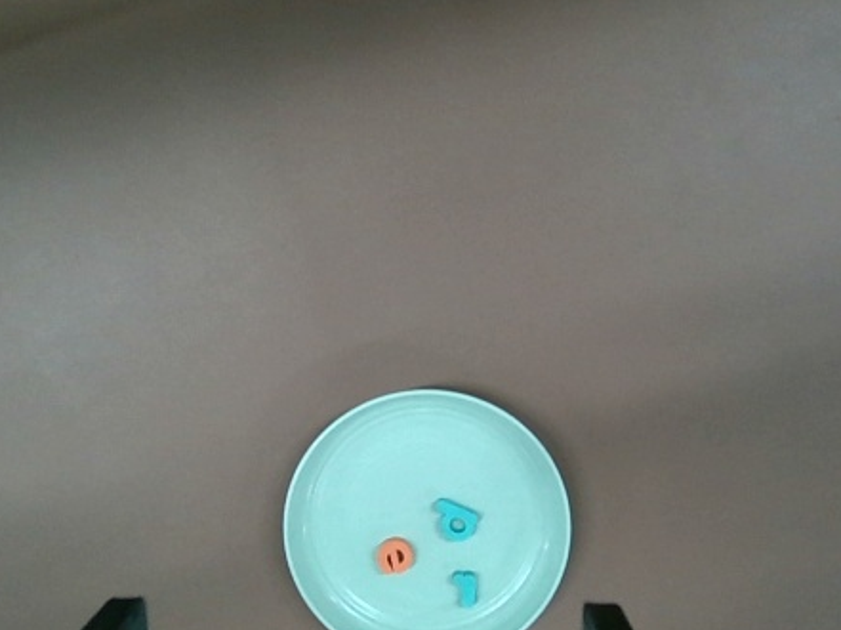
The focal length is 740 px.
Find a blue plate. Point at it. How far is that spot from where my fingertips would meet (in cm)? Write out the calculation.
Where the fingertips would meet: at (371, 619), depth ≈ 16.4 cm
Blue plate: at (435, 470), depth ≈ 52.6 cm
Forward = object depth − fingertip depth = 52.6 − 16.4 = 36.2 cm
Right of the fingertips ≈ 2.2 cm
Down from the fingertips ≈ 2.6 cm
Straight-line distance = √(forward² + right² + down²) = √(36.2² + 2.2² + 2.6²) = 36.4 cm
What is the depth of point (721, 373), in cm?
51.6
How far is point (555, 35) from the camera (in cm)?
49.6
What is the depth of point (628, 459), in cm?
52.5
